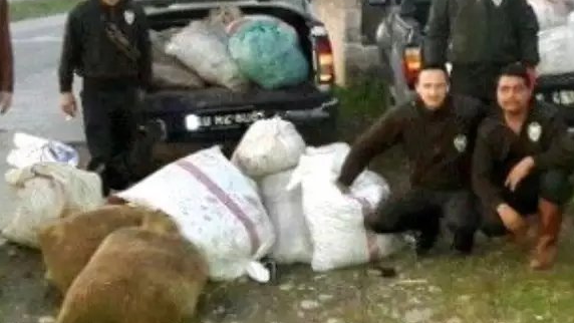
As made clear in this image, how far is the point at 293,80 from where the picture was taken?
28.9 ft

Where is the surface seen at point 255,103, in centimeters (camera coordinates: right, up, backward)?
(-21, 38, -867)

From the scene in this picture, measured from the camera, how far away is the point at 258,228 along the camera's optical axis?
22.1 ft

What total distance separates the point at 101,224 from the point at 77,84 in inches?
305

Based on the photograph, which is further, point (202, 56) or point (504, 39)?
point (202, 56)

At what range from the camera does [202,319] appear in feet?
19.6

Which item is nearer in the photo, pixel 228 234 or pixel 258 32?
pixel 228 234

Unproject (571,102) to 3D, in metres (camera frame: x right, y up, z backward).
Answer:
(1.84, 0.38, -8.29)

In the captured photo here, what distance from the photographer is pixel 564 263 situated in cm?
660

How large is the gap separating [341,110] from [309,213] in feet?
16.7

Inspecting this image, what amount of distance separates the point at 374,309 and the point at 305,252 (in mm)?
904

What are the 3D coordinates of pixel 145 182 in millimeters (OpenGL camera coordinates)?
(-743, -107, -6951)

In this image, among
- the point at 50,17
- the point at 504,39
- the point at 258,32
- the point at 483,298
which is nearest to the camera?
the point at 483,298

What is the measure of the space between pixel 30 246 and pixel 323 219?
64.0 inches

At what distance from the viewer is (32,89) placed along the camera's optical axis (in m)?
15.2

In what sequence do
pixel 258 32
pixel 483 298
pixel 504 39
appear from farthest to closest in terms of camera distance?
pixel 258 32 > pixel 504 39 > pixel 483 298

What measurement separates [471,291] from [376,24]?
7861 millimetres

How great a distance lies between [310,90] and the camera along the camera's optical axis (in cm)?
877

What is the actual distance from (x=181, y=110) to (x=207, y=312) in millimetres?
2780

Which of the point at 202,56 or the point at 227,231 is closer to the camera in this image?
the point at 227,231

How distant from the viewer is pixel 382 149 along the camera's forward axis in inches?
264

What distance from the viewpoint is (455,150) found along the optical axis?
6.56m

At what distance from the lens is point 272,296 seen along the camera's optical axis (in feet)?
20.9
